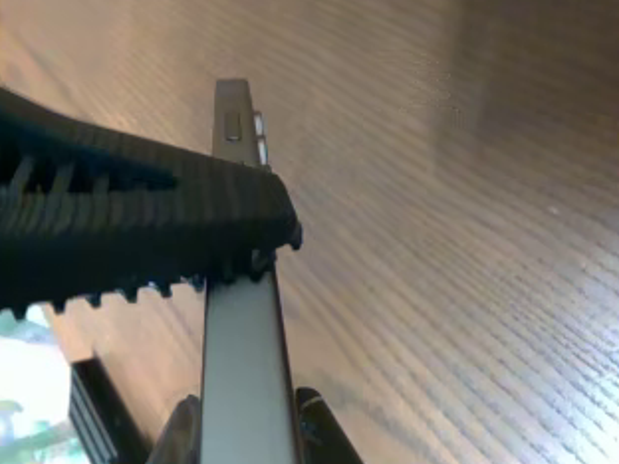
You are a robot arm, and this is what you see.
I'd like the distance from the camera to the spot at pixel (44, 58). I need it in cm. about 53.3 centimeters
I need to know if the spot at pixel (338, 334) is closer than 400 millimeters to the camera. yes
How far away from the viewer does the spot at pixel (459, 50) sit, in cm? about 20.1 centimeters
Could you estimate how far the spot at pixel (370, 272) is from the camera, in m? about 0.245 meters
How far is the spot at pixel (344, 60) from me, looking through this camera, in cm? about 24.1 centimeters
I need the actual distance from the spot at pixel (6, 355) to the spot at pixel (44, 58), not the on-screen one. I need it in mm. about 568 millimeters
